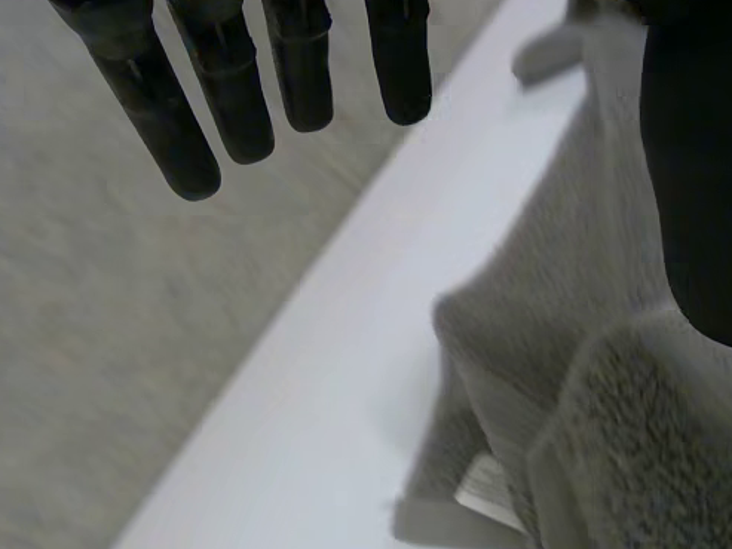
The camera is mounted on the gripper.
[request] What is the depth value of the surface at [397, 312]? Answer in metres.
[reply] approx. 0.414 m
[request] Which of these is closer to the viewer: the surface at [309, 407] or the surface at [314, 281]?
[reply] the surface at [309, 407]
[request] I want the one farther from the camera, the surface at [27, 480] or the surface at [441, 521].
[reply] the surface at [27, 480]
